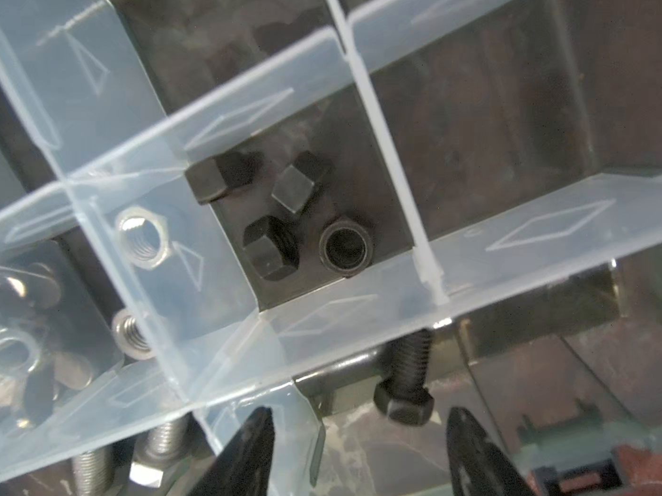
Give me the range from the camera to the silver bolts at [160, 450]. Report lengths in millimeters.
153 mm
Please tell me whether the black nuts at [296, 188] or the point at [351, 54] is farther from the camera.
the black nuts at [296, 188]
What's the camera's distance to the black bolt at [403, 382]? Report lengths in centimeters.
12.4 cm
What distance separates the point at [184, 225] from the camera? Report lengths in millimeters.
115 mm
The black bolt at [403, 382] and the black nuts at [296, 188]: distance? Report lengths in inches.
3.2 in
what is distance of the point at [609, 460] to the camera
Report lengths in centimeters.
9.7 cm
